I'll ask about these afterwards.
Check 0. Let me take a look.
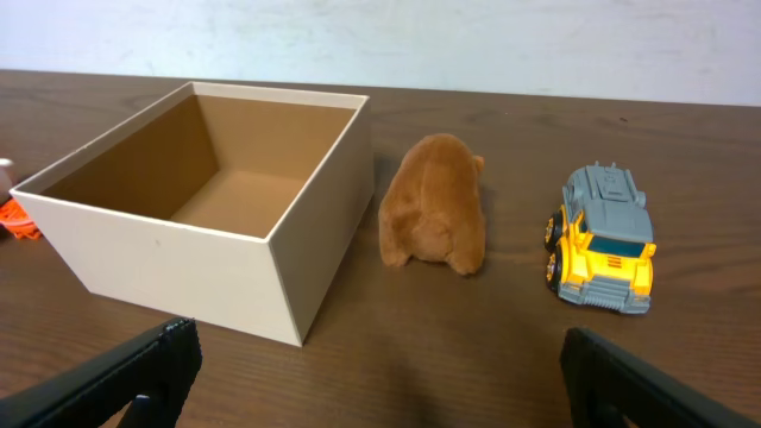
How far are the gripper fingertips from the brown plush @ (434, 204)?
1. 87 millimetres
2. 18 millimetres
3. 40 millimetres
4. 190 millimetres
4. 190 millimetres

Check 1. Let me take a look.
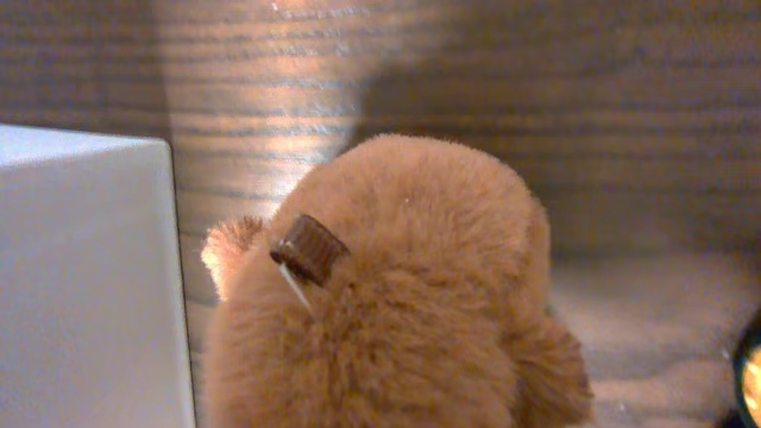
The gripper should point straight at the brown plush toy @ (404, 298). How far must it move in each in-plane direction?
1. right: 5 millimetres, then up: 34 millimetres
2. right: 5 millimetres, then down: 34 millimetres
1. right: 5 millimetres, then up: 34 millimetres

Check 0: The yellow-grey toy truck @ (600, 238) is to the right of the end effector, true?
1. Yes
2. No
1. Yes

